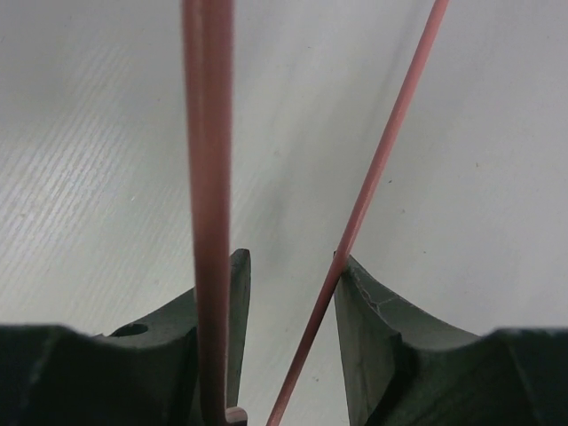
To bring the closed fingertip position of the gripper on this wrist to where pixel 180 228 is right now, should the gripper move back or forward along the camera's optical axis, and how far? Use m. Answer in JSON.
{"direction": "forward", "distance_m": 0.056}

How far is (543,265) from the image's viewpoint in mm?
262

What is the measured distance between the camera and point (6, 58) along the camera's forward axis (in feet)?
0.58

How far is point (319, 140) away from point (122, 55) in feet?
0.35

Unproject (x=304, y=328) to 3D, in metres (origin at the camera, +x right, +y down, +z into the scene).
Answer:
(0.013, 0.070, 0.231)

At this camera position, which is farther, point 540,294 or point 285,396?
point 540,294

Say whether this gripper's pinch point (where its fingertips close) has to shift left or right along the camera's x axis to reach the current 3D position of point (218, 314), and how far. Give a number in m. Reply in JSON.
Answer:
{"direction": "left", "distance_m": 0.017}

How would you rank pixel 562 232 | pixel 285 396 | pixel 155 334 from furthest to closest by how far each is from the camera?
pixel 562 232, pixel 285 396, pixel 155 334

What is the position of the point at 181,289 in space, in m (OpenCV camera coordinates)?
(-0.056, 0.042, 0.211)

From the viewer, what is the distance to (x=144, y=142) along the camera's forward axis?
7.64 inches

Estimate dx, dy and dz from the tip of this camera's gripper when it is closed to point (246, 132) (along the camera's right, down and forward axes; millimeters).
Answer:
(-23, -60, 54)

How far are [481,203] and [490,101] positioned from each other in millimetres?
64

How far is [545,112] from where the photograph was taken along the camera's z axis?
0.24 m

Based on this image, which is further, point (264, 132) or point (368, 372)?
point (264, 132)

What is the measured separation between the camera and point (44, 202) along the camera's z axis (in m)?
0.19

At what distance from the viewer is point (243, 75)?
0.652 ft

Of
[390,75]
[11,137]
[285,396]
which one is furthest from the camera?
[285,396]

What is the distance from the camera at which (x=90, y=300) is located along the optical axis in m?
0.20

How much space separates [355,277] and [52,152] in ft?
0.52

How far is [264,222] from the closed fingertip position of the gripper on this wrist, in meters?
0.07

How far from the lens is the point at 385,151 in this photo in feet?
0.73

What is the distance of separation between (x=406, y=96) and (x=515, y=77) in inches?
2.99

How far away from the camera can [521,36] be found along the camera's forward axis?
22.9cm

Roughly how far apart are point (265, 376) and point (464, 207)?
0.533 ft

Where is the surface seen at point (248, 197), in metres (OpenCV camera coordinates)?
(-0.019, -0.008, 0.210)

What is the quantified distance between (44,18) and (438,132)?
212 mm

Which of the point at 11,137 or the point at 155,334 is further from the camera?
the point at 11,137
